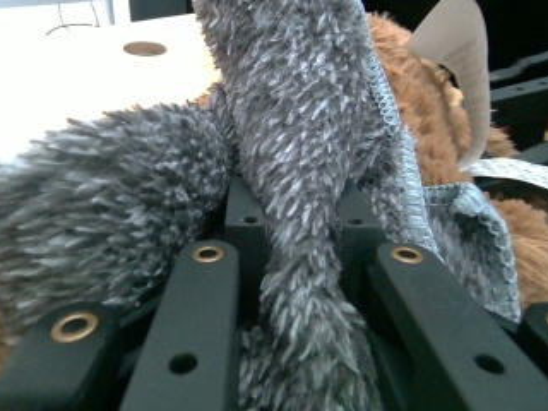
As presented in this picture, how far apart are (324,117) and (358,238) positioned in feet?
0.104

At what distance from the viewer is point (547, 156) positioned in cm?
17.4

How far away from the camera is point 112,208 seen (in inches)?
3.12

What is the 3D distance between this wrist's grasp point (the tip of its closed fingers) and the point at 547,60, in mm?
176

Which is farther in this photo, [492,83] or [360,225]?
[492,83]

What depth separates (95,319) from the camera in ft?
0.199

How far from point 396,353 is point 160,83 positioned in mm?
349

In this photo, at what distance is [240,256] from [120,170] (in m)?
0.032

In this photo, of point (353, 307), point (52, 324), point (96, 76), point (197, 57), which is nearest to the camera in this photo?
point (52, 324)

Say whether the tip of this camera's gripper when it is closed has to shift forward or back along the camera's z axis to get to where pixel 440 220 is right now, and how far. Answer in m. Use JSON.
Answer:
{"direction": "forward", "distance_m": 0.031}

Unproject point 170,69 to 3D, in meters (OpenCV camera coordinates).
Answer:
(-0.109, -0.142, 0.385)

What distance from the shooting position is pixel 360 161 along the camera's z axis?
11.2 cm

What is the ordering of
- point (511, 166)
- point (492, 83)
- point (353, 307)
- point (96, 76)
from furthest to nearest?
point (96, 76), point (492, 83), point (511, 166), point (353, 307)

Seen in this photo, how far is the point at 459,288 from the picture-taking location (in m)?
0.067

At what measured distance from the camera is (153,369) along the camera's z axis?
49 mm

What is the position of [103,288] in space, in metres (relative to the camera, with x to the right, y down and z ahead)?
(-0.037, 0.018, 0.080)

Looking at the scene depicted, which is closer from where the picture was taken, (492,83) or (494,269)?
(494,269)

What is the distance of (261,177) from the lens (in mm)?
92

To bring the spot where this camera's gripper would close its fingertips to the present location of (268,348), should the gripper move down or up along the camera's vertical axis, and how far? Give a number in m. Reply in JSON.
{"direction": "down", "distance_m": 0.034}

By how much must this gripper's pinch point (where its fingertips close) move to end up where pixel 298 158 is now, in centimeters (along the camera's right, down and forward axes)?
(0.4, -0.7, -1.7)

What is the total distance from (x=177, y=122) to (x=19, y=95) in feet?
0.975

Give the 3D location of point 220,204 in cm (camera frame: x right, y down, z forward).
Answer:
(-1.5, 0.0, 9.9)

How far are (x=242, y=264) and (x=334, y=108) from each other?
4.6cm

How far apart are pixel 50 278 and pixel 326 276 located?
0.058 meters

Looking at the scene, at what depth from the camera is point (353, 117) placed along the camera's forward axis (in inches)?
3.88

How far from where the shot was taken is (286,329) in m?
0.075
